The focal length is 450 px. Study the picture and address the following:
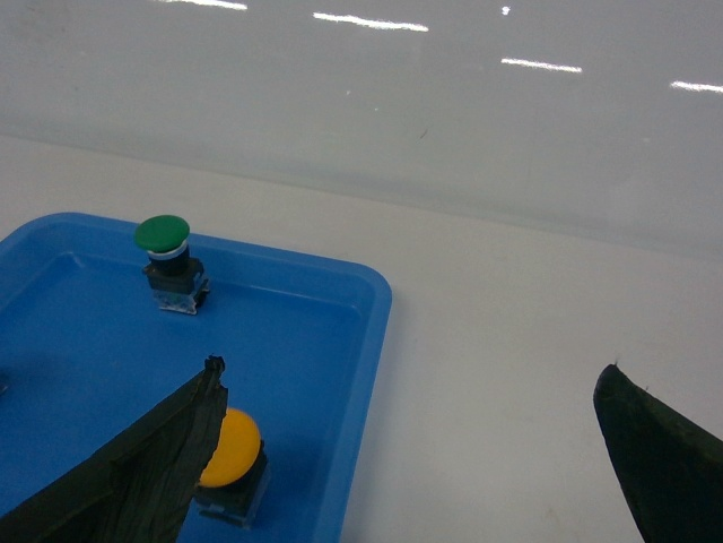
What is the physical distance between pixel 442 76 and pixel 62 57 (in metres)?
0.429

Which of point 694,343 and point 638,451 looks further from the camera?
point 694,343

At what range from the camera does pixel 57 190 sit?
1.568ft

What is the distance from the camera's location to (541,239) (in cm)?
47.1

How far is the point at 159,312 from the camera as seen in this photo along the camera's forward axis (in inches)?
14.18

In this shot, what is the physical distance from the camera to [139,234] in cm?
31.6

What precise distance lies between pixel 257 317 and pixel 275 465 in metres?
0.123

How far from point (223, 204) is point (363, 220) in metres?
0.148

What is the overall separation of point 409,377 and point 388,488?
8.3cm

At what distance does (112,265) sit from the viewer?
1.297ft

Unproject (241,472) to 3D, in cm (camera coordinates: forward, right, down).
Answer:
(21.0, -5.9, 8.7)

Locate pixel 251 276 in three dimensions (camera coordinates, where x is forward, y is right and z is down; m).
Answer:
(0.380, -0.098, -0.006)

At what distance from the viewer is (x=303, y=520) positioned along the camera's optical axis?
258 mm

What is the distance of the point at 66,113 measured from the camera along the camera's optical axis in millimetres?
550

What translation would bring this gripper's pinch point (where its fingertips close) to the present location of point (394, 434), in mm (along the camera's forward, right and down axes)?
(203, 8, 78)

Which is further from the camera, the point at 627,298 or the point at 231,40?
the point at 231,40

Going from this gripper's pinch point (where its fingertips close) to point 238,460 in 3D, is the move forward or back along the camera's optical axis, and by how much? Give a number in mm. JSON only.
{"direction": "forward", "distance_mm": 111}

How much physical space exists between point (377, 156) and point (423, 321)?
212 mm

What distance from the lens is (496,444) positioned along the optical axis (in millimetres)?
305

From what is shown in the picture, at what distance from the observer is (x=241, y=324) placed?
35.7 centimetres

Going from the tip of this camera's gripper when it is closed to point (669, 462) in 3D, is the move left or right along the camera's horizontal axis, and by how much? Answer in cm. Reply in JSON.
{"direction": "right", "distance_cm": 4.3}

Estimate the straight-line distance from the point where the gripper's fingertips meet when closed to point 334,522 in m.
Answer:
0.169

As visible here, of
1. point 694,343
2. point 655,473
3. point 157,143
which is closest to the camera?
point 655,473

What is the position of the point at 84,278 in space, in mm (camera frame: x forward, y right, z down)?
(383, -239, -4)

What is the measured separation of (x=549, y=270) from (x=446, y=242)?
0.101 metres

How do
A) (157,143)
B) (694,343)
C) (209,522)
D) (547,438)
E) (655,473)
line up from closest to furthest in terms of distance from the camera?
1. (655,473)
2. (209,522)
3. (547,438)
4. (694,343)
5. (157,143)

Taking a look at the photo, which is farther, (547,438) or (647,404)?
(547,438)
